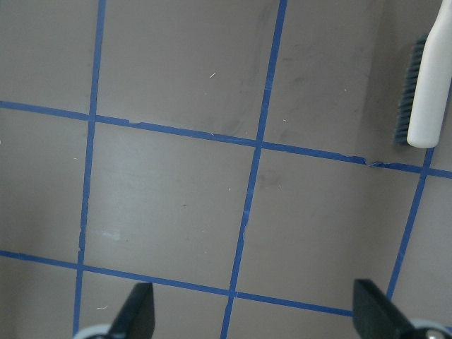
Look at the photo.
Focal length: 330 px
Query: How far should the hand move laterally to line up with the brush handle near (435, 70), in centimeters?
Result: 22.7 right
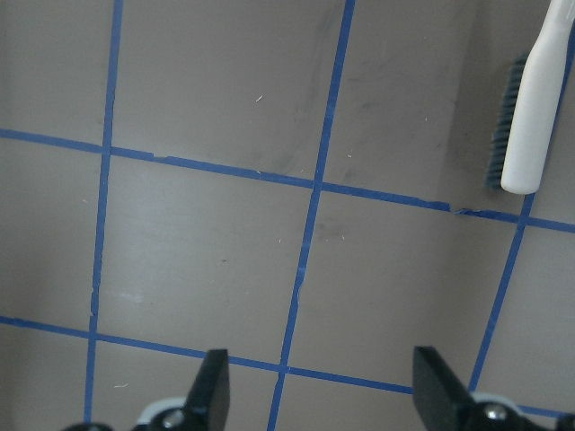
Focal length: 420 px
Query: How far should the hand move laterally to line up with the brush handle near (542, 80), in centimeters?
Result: 21.8 right
